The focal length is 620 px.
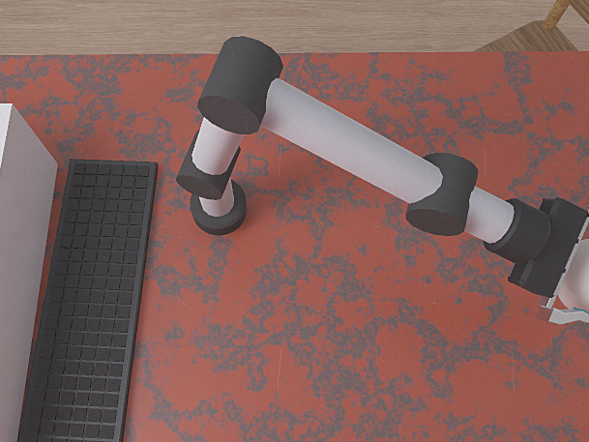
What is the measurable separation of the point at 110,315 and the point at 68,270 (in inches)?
3.62

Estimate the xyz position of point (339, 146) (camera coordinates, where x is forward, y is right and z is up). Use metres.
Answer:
(0.583, 0.042, 0.070)

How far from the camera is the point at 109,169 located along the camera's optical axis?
89.4 cm

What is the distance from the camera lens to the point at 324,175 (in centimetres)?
91.6

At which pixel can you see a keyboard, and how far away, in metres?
[91, 309], 0.820 metres

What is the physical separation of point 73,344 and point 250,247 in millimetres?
270

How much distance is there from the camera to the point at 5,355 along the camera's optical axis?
739 millimetres

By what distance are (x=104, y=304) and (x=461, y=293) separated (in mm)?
484

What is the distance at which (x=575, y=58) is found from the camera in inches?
39.29

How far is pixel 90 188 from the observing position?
34.76 inches

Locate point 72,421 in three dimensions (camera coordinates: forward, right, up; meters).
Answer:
(0.771, -0.280, -0.253)

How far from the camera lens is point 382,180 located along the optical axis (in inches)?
23.98

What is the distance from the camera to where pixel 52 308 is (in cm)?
81.9

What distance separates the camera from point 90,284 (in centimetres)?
83.2

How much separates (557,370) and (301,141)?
49.2 cm

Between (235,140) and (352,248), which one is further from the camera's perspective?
(352,248)

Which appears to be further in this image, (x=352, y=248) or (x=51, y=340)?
(x=352, y=248)

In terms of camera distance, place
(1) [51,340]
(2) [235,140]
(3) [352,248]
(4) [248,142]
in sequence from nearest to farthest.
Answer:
(2) [235,140] < (1) [51,340] < (3) [352,248] < (4) [248,142]
